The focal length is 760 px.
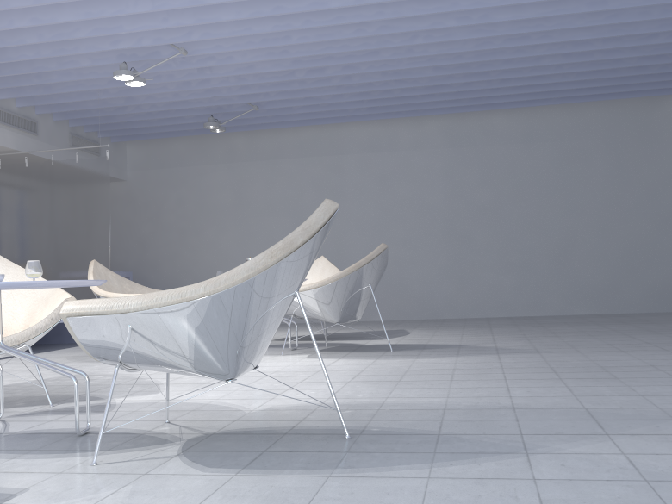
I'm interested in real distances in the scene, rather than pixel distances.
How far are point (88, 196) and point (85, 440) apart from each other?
5526mm

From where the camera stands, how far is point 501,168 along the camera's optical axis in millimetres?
9442

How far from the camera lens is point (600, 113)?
926 cm

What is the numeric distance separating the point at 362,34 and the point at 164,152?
4832 millimetres

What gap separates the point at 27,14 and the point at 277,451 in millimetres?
4515

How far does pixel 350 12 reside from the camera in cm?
580

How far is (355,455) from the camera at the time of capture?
2.16 m

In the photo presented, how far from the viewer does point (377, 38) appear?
21.2 feet

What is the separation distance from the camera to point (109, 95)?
7.65 meters

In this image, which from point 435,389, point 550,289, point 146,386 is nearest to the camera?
point 435,389

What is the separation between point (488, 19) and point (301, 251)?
4303 mm

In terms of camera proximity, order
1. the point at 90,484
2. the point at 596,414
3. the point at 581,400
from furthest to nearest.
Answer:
1. the point at 581,400
2. the point at 596,414
3. the point at 90,484

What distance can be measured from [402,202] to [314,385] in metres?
6.17

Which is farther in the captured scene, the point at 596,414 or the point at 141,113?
the point at 141,113

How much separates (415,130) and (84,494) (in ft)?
27.1

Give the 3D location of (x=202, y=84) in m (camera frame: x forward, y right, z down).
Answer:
(7.48, -1.31, -1.64)

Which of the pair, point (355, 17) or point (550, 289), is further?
point (550, 289)

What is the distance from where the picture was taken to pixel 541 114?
9376 millimetres

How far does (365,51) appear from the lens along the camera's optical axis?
684 cm

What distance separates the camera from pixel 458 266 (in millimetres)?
9495

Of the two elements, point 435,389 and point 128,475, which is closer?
point 128,475

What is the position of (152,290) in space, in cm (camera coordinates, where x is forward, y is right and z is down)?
(633, -154, 32)

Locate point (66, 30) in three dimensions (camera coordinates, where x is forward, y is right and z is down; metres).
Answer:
(5.84, -2.07, -1.70)
